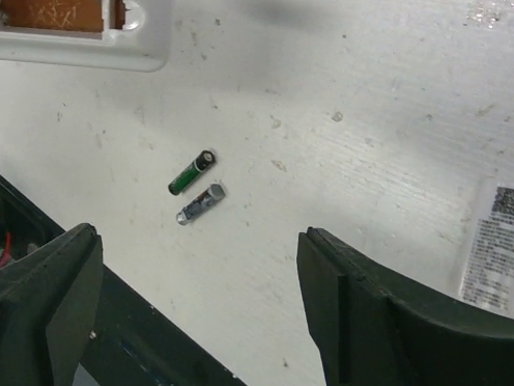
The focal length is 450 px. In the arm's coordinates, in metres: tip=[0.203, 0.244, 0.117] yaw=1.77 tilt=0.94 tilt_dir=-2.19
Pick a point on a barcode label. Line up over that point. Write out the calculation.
Barcode label: pixel (512, 203)
Where the gripper would land: (350, 175)
Gap right in the image ~ 0.070 m
Gap up in the image ~ 0.000 m
Image right, in the arm's axes = (cos(yaw), sin(yaw)) = (cos(1.77), sin(1.77)) = (-0.198, 0.980)
Image up, in the arm's axes = (-sin(yaw), cos(yaw)) = (-0.980, -0.198)
Move = gap right * image right + gap up * image up = 0.070 * (-0.198, 0.980) + 0.000 * (-0.980, -0.198) = (-0.014, 0.069) m
Goal = tip + move = (0.203, 0.244) + (-0.014, 0.069) = (0.189, 0.313) m
Distance to move = sqrt((-0.014)**2 + 0.069**2) = 0.070 m
Already lined up (within 0.02 m)? 0.070 >= 0.02, so no
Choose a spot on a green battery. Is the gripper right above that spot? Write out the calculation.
Green battery: pixel (203, 162)
Where the gripper would land: (350, 175)
Gap right in the image ~ -0.094 m
Gap up in the image ~ -0.006 m (as if seen from straight overhead; perspective puts the point's pixel above the landing spot)
Image right, in the arm's axes = (cos(yaw), sin(yaw)) = (cos(1.77), sin(1.77)) = (-0.198, 0.980)
Image up, in the arm's axes = (-sin(yaw), cos(yaw)) = (-0.980, -0.198)
Move = gap right * image right + gap up * image up = -0.094 * (-0.198, 0.980) + (-0.006) * (-0.980, -0.198) = (0.024, -0.091) m
Goal = tip + move = (0.203, 0.244) + (0.024, -0.091) = (0.227, 0.153) m
Distance to move = sqrt(0.024**2 + (-0.091)**2) = 0.094 m
Lined up (within 0.02 m)? 0.094 >= 0.02, so no
